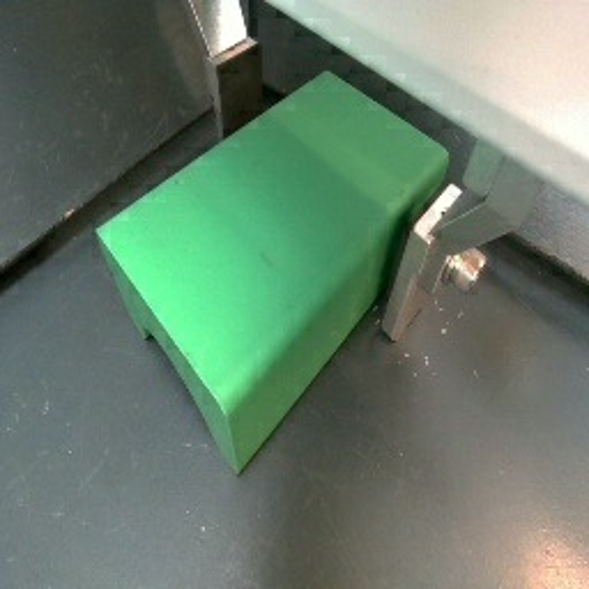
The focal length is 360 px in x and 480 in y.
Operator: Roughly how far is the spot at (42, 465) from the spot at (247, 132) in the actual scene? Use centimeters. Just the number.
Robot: 9.9
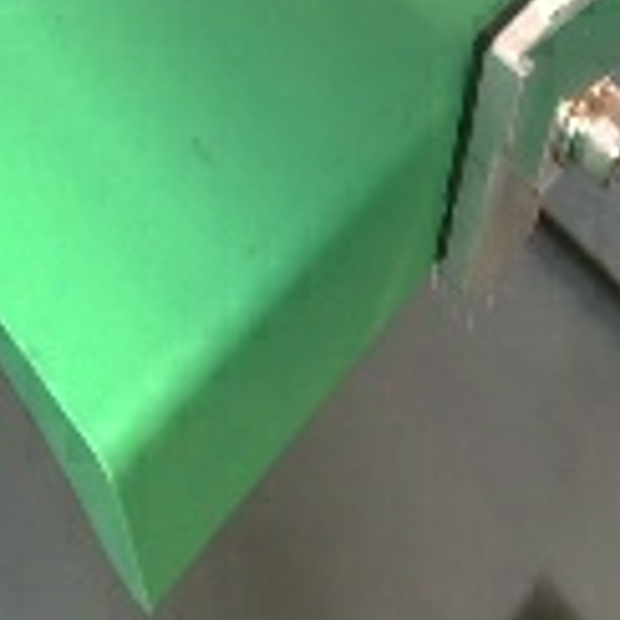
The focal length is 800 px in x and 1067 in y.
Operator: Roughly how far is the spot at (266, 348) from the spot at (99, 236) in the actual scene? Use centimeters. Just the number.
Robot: 2.5
